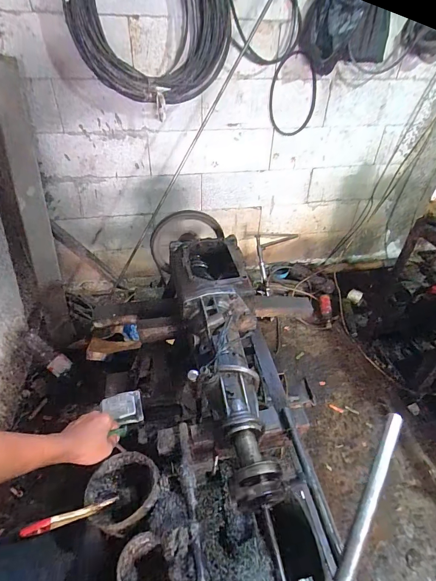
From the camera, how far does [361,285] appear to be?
76.95 inches

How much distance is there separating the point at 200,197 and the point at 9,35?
96.3 cm

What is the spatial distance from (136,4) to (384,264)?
6.270 feet

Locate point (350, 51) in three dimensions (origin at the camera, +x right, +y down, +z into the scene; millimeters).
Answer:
(545, -985, 1368)

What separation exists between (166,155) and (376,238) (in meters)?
1.38

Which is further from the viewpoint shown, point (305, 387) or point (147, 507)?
point (305, 387)

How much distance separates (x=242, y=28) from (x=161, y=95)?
1.335ft

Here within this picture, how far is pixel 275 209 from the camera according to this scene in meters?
1.83

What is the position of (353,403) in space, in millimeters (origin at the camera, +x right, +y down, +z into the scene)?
(595, 497, 1456)

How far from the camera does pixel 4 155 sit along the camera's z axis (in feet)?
4.41

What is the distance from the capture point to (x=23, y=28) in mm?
1227

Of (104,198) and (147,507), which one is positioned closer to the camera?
(147,507)

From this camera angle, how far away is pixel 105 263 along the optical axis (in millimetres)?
1868

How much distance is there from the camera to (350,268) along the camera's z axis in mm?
2072

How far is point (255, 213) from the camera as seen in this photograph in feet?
6.00

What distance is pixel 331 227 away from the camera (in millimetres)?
1986

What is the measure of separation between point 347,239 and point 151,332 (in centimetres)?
158.6

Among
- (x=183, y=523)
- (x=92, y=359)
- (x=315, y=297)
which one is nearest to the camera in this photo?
(x=183, y=523)

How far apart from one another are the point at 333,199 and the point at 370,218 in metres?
0.30

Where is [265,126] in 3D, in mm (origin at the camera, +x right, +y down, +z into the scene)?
(220, -759, 1536)

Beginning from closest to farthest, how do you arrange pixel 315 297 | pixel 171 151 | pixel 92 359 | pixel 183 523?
pixel 183 523
pixel 92 359
pixel 171 151
pixel 315 297

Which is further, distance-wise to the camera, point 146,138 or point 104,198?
point 104,198

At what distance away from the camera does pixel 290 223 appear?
1911 millimetres
